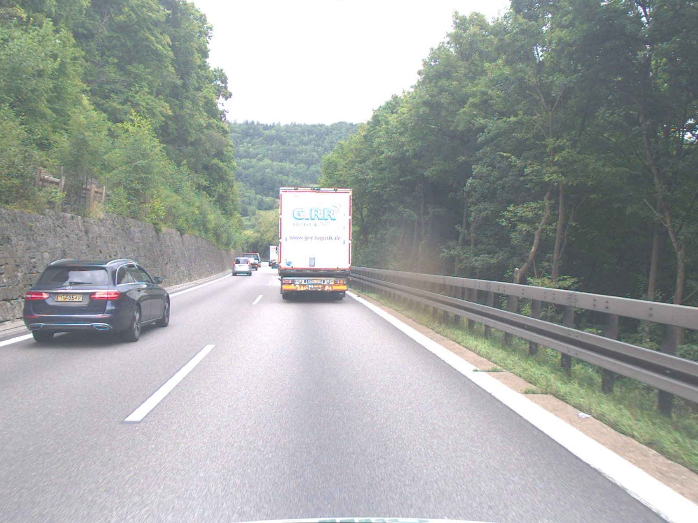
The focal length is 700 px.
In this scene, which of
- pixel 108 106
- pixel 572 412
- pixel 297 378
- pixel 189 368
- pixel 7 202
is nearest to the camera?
pixel 572 412

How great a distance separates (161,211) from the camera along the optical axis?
35.8 metres

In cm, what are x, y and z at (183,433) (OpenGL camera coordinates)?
(-151, -150, -641)

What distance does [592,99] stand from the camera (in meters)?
18.9

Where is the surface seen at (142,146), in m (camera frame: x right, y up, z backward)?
(-9.21, 4.90, -31.23)

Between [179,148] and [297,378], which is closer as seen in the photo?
[297,378]

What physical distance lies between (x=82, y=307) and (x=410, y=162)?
1243 inches

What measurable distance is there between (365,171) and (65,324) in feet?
158

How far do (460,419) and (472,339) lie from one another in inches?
254

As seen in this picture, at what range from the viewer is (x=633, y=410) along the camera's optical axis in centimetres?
728

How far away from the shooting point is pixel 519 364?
1012 cm

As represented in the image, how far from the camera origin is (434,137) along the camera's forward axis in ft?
111

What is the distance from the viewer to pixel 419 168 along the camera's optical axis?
4021 cm

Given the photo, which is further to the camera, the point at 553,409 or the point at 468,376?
the point at 468,376

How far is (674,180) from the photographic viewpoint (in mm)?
20066

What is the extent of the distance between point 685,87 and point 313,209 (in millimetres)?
11814

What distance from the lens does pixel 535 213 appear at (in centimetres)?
2112

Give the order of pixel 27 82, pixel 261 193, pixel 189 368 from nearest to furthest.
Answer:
pixel 189 368 < pixel 27 82 < pixel 261 193

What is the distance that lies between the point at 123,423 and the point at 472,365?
5.59 meters

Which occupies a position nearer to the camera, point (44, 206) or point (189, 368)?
point (189, 368)

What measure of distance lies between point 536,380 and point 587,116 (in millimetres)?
14051

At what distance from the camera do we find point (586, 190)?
21.7 m

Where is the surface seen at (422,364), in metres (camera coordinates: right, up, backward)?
(1.12, -1.50, -10.79)
